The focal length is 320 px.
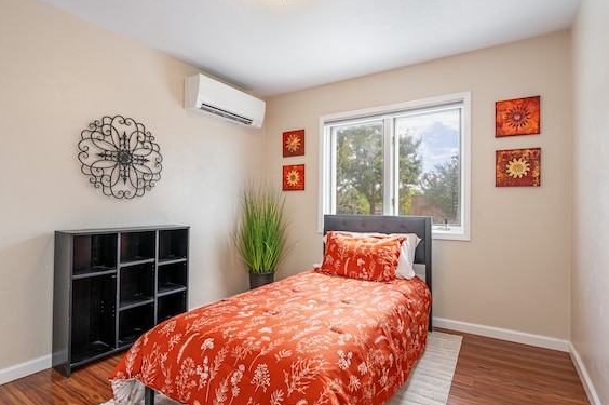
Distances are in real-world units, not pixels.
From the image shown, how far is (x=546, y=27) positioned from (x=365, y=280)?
97.0 inches

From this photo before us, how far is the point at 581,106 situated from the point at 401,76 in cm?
156

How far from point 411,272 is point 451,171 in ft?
3.72

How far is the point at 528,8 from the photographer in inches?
91.4

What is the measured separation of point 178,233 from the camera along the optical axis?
10.0 feet

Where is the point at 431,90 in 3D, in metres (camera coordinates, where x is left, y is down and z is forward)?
(-1.24, -1.09, 3.16)

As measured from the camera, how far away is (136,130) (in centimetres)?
284

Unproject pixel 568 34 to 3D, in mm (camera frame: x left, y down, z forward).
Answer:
(-2114, -1346, 2607)

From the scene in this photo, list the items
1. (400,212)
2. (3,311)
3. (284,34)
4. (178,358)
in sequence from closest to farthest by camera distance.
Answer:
(178,358) < (3,311) < (284,34) < (400,212)

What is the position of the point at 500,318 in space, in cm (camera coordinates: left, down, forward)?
(-171, 101, 279)

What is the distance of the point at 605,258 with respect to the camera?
65.6 inches

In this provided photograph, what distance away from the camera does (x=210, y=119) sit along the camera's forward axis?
11.5ft

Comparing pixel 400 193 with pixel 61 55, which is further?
pixel 400 193

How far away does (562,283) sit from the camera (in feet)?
8.45

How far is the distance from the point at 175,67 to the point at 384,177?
2382 mm

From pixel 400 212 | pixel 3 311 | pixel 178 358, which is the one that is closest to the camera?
pixel 178 358

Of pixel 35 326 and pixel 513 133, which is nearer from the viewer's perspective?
pixel 35 326

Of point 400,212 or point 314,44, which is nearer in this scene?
point 314,44

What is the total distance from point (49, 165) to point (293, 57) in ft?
7.23

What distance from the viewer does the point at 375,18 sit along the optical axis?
2459 millimetres

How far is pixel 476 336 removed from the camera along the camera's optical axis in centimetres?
285

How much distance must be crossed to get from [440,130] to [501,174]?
739mm

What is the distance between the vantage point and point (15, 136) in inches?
84.5
